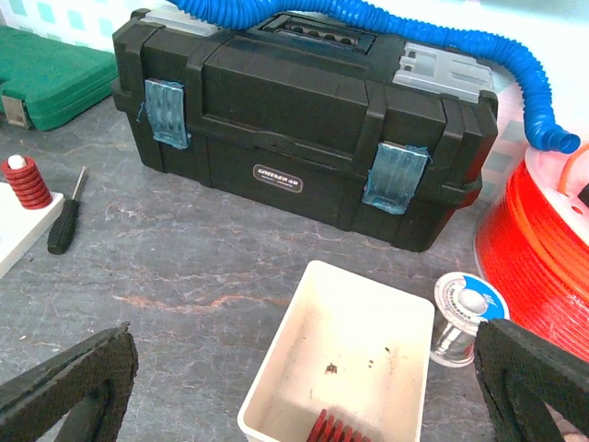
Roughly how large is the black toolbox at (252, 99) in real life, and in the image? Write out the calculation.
True span ≈ 37.8 cm
Edges: (117, 60), (481, 165)
Span in pixels = √((481 − 117)² + (165 − 60)²) = 379 px
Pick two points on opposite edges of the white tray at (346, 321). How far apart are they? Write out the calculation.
True span ≈ 11.2 cm
Edges: (269, 349), (427, 368)
Span in pixels = √((427 − 269)² + (368 − 349)²) = 159 px
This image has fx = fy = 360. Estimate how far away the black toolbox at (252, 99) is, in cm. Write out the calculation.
Depth = focal length × true span / span in pixels = 360 × 37.8 / 379 = 35.9 cm
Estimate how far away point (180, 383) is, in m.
0.29
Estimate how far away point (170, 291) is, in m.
0.35
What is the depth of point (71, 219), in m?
0.39
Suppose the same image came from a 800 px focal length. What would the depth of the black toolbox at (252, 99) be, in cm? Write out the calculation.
Depth = focal length × true span / span in pixels = 800 × 37.8 / 379 = 79.8 cm
